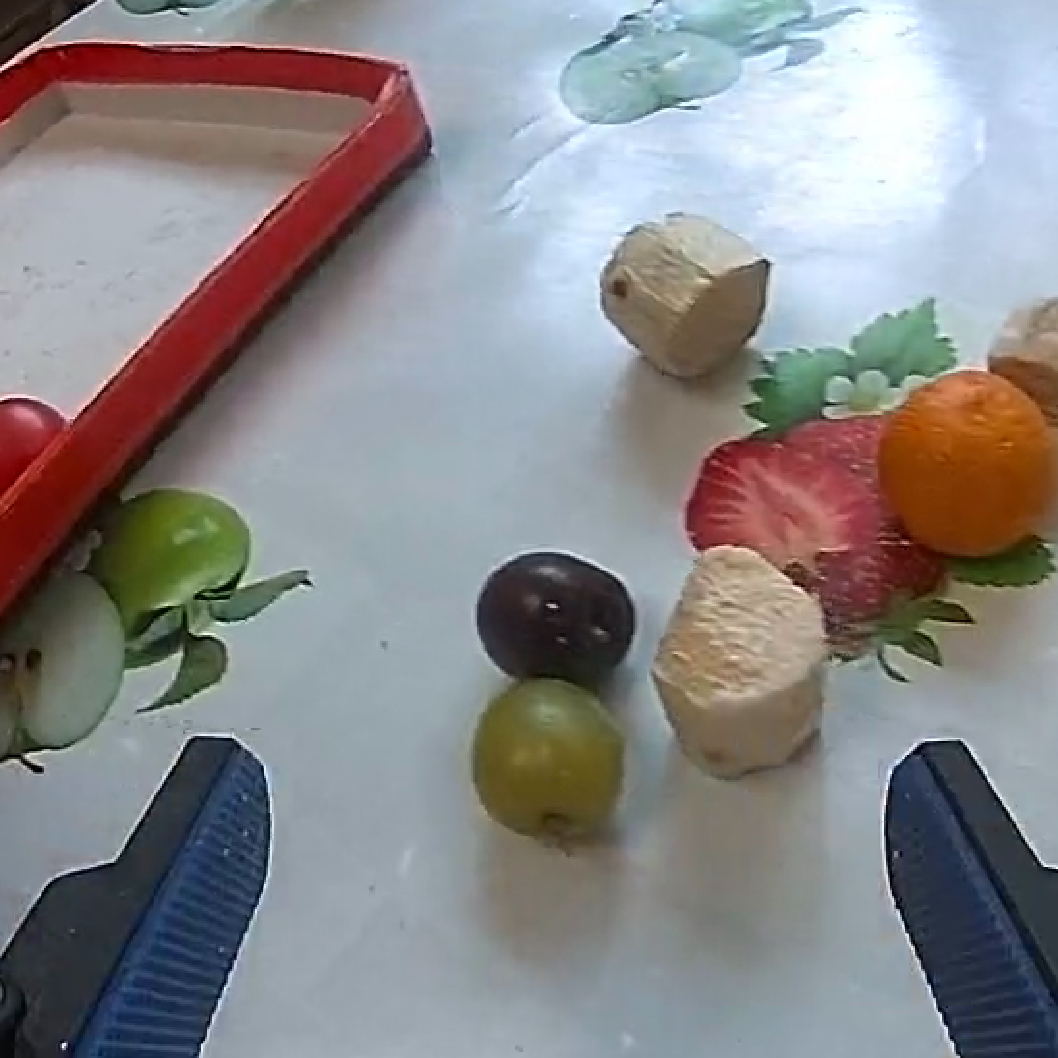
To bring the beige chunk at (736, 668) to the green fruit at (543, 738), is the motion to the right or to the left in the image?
Left.
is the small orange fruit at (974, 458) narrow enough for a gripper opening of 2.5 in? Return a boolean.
True
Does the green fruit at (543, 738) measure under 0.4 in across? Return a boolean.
False
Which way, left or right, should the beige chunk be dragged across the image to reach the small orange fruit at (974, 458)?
Right.
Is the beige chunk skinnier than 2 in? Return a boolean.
True
